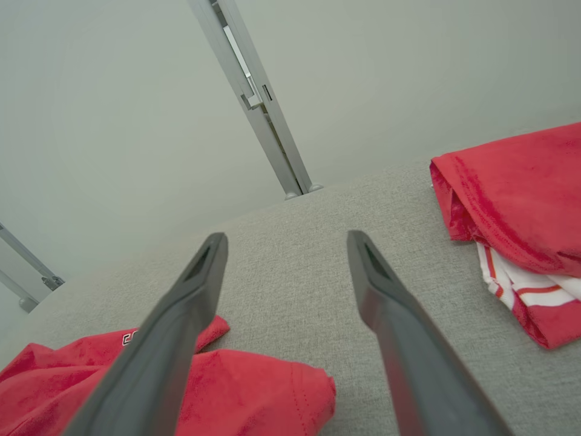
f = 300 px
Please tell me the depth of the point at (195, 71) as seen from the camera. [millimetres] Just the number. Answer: 643
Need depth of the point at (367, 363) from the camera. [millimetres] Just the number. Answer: 204
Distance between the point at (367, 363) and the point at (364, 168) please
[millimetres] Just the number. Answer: 577
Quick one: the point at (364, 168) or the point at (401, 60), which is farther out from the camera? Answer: point at (364, 168)
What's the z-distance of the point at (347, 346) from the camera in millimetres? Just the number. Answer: 219
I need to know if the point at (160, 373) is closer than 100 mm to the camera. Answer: Yes
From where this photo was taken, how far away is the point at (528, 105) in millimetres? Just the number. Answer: 608
